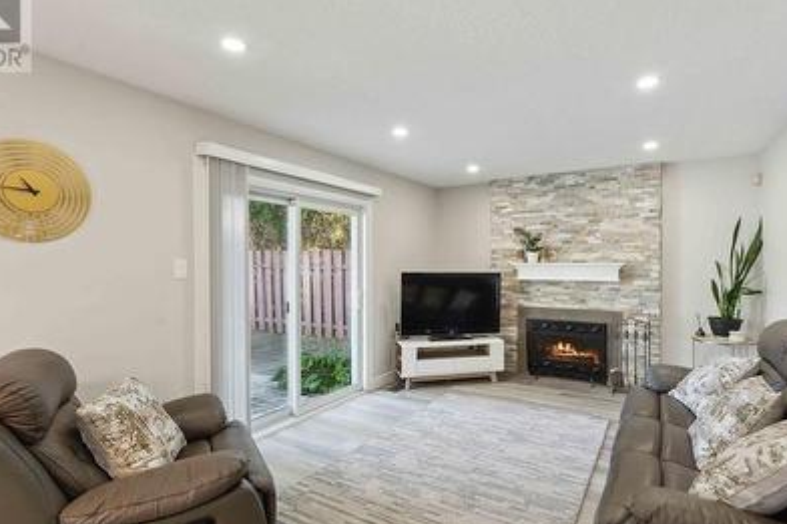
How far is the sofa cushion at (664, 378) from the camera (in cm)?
313.1
